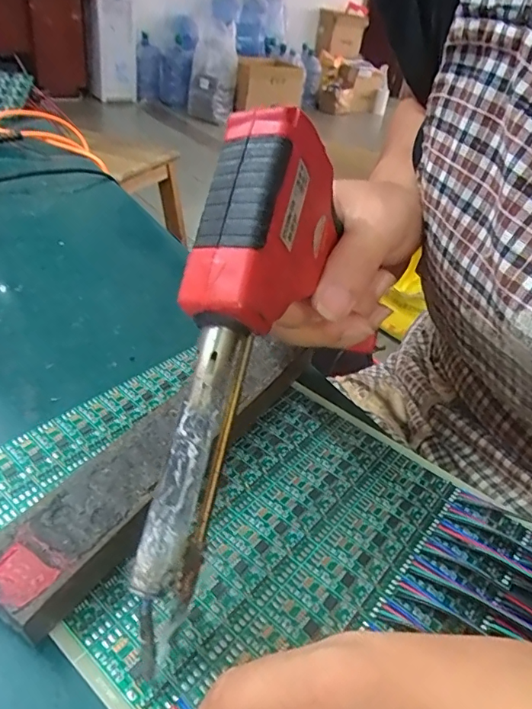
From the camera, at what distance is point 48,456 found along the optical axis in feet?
0.72

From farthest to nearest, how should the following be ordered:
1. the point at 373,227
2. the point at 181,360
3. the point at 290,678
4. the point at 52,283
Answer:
the point at 52,283, the point at 181,360, the point at 373,227, the point at 290,678

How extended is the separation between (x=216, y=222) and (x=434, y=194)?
4.68 inches

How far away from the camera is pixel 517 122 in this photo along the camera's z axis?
18.9cm

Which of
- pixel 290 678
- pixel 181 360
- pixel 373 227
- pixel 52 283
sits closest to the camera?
pixel 290 678

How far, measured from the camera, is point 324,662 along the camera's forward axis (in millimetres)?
116

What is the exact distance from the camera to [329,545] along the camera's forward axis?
0.668 feet

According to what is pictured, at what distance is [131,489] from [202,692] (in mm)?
71

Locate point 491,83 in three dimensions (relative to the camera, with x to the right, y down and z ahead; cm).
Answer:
(9.0, -10.8, 20.2)

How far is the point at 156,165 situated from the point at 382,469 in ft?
3.92

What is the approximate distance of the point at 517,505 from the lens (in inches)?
10.31

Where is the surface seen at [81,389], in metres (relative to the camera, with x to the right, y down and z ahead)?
(-0.095, 0.018, 0.260)

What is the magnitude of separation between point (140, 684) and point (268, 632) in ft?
0.14

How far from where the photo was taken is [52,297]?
32.6cm

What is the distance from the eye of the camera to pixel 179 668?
6.35 inches

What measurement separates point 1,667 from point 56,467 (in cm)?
7.7

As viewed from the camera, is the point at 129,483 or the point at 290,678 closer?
the point at 290,678

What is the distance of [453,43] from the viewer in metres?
0.21

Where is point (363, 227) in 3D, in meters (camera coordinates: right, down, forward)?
(0.041, -0.054, 0.216)

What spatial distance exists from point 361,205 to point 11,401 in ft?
0.62

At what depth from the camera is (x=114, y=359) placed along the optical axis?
28.2 centimetres

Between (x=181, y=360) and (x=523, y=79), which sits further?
(x=181, y=360)

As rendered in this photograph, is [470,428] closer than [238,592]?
No
